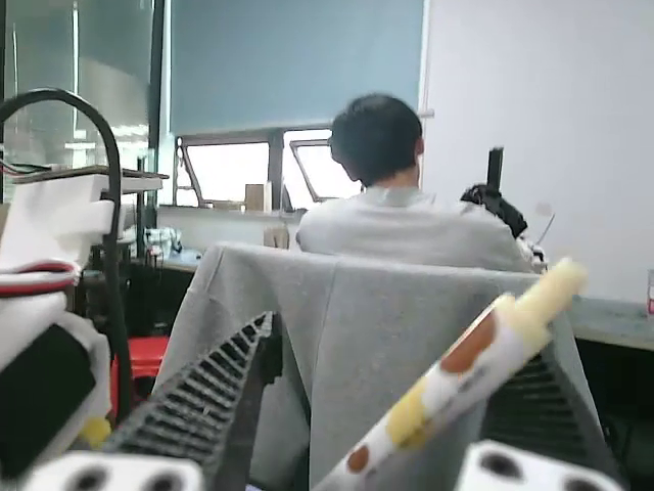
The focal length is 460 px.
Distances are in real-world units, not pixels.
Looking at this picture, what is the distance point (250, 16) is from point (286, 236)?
1128 millimetres

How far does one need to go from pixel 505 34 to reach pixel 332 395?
5.228ft

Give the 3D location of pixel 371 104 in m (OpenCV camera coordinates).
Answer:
(0.087, -0.231, 0.797)

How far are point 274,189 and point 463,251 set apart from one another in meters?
1.55

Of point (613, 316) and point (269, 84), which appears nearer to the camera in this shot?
point (613, 316)

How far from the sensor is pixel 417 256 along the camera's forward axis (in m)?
0.68

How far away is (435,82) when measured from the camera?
181.6 centimetres

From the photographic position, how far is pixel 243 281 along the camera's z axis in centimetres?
66.0

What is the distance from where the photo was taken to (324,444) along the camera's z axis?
0.60 m

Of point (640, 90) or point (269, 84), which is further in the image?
point (269, 84)

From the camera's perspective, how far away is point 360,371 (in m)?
0.58

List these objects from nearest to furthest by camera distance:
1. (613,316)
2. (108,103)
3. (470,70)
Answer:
(613,316) → (470,70) → (108,103)

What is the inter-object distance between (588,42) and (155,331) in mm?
1911

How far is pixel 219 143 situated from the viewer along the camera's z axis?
91.79 inches

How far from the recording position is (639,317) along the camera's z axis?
4.359 feet

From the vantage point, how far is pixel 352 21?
2.00 meters

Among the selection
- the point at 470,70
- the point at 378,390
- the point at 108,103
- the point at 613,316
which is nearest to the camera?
the point at 378,390

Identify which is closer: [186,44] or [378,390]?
[378,390]

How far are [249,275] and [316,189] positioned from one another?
4.529ft

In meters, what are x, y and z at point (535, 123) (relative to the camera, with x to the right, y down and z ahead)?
(0.755, -0.407, 1.635)

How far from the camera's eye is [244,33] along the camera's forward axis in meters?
2.29

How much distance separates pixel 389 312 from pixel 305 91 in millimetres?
1712

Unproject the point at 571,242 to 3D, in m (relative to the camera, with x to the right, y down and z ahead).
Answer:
(0.851, 0.013, 1.580)
